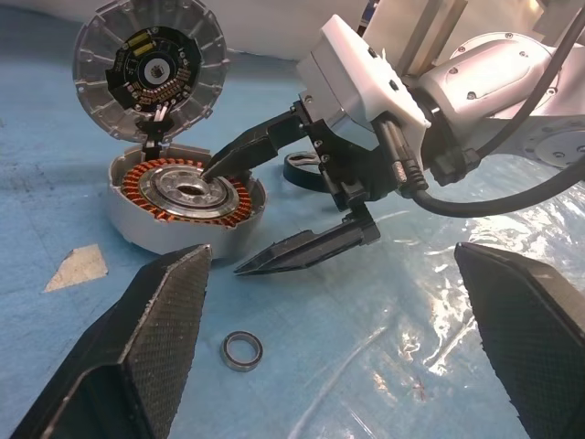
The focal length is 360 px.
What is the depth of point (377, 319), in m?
0.221
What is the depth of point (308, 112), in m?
0.199
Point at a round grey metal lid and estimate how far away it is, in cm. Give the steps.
Pixel: (149, 55)
Edges: (73, 71), (226, 71)
Size in pixels = 226 - 73 = 153 px
Real size ~ 8.8 cm
Distance from the camera = focal length * real size / size in pixels = 360 * 8.8 / 153 = 20.7 cm
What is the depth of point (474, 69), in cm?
19.0
